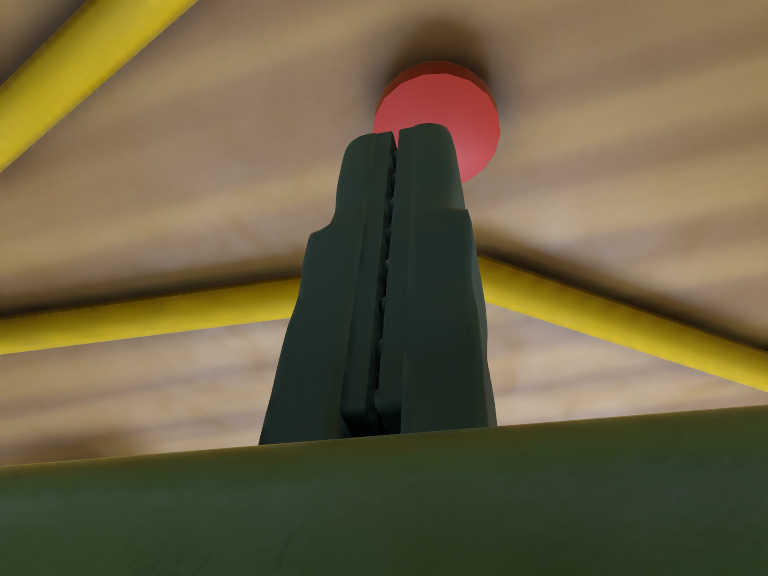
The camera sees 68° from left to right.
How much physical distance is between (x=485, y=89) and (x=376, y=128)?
0.114ft

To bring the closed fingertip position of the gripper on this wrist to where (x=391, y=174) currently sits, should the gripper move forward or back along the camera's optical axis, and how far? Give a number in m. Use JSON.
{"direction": "back", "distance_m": 0.029}

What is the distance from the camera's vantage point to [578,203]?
0.211 meters

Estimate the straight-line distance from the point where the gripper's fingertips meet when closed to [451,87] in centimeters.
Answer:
3.6

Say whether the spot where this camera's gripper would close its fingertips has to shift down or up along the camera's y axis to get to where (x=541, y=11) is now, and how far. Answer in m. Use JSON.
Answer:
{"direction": "up", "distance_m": 0.042}

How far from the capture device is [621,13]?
165mm

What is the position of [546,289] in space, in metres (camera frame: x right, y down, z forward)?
(0.064, 0.001, 0.226)

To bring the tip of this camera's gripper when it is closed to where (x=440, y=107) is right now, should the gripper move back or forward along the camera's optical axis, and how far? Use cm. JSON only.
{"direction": "forward", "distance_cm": 3.0}

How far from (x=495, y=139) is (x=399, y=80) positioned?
3.5 cm

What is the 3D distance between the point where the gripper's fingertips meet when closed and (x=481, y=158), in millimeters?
49

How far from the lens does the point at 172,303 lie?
0.803 feet

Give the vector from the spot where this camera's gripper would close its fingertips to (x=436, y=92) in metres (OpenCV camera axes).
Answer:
(0.009, -0.019, 0.028)

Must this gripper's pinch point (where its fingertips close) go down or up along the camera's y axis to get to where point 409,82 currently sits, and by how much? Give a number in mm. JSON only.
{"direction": "up", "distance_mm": 22}

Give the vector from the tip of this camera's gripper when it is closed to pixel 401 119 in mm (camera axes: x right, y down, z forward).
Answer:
(-1, -13, 33)

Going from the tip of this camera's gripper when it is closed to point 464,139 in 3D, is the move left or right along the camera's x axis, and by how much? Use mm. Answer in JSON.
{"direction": "right", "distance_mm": 19}

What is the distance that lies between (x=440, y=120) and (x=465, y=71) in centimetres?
1.6

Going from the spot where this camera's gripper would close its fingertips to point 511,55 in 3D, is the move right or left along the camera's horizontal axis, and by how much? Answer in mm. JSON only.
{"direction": "right", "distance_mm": 33}

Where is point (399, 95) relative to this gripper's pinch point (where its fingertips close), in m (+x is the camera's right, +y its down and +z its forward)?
(-0.001, -0.019, 0.030)

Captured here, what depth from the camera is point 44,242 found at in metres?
0.240

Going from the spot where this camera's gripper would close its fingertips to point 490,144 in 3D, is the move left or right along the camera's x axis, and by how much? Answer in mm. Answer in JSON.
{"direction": "right", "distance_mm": 27}
